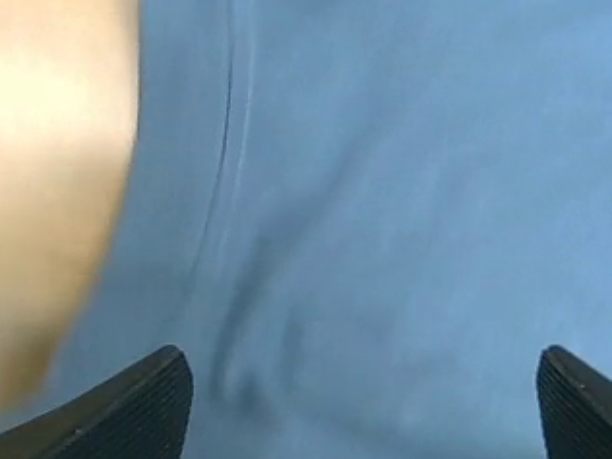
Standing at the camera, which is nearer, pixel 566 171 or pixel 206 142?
pixel 206 142

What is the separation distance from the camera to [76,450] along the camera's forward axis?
0.100 m

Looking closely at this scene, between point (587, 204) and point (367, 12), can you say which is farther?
point (587, 204)

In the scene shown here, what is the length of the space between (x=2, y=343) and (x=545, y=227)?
17.7 centimetres

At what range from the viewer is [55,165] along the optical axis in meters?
0.219

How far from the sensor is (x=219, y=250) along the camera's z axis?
0.764 feet

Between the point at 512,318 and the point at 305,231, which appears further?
the point at 512,318

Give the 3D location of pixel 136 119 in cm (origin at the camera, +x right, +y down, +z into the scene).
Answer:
(-4.8, -3.1, 22.4)

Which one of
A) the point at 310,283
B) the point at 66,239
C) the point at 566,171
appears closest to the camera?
the point at 66,239

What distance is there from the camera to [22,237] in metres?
0.218

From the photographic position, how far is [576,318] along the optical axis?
0.267m

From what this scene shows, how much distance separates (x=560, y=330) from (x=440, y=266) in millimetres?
55

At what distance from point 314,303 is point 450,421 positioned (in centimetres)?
6.5

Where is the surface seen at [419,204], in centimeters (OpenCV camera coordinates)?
(3.8, -0.8, 24.9)

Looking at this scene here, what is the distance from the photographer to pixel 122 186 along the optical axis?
224mm

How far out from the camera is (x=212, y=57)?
22.9 cm

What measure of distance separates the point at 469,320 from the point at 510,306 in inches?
0.64

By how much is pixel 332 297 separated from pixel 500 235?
6.3 cm

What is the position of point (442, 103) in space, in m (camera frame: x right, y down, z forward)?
(0.045, -0.041, 0.249)

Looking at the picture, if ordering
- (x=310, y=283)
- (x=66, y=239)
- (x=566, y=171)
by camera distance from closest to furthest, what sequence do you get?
(x=66, y=239) < (x=310, y=283) < (x=566, y=171)

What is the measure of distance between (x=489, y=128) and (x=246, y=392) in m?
0.118

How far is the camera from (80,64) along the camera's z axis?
220 mm

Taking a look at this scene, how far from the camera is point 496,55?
253 mm
